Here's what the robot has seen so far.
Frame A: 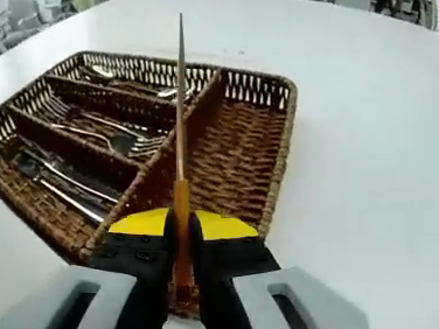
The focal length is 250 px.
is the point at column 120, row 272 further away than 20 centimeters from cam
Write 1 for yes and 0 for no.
0

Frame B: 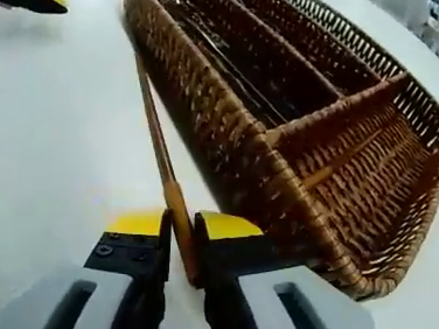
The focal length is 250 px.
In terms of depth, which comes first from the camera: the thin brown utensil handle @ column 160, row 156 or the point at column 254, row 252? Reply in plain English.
In the depth comparison of the thin brown utensil handle @ column 160, row 156 and the point at column 254, row 252, the closer one is the point at column 254, row 252.

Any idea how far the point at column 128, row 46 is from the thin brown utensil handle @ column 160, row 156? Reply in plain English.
In the real scene, the point at column 128, row 46 and the thin brown utensil handle @ column 160, row 156 are separated by 12.6 centimeters, point to point.

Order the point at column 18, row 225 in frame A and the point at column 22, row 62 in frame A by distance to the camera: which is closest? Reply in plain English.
Comparing the point at column 18, row 225 in frame A with the point at column 22, row 62 in frame A, the nearer to the camera is the point at column 18, row 225 in frame A.

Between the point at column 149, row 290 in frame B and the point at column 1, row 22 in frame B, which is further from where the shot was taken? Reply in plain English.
Comparing how far the point at column 1, row 22 in frame B and the point at column 149, row 290 in frame B are from the camera, the farther is the point at column 1, row 22 in frame B.

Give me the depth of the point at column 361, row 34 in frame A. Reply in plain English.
The point at column 361, row 34 in frame A appears at a camera distance of 52.7 centimeters.

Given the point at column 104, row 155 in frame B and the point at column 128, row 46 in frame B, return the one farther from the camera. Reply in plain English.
As for the point at column 104, row 155 in frame B and the point at column 128, row 46 in frame B, the farther away is the point at column 128, row 46 in frame B.

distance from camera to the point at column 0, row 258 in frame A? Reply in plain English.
The point at column 0, row 258 in frame A is at a depth of 16.0 centimeters.

